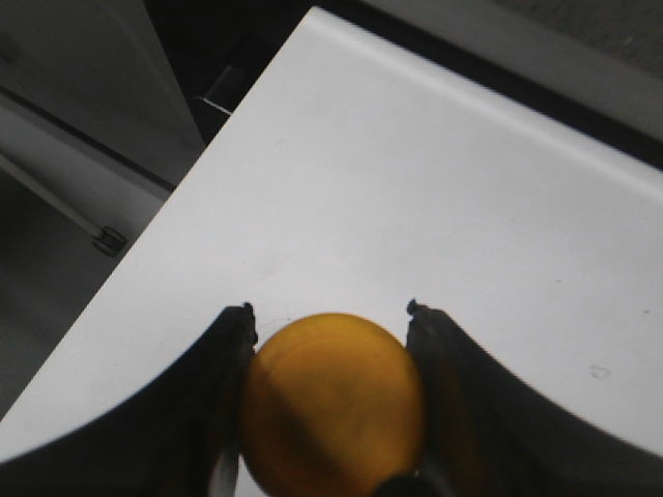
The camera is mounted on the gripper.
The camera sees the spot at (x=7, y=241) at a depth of 103 centimeters.
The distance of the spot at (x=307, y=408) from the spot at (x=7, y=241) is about 113 centimeters.
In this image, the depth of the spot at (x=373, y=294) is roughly 25 centimeters.
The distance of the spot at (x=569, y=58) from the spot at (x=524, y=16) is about 3 centimeters.
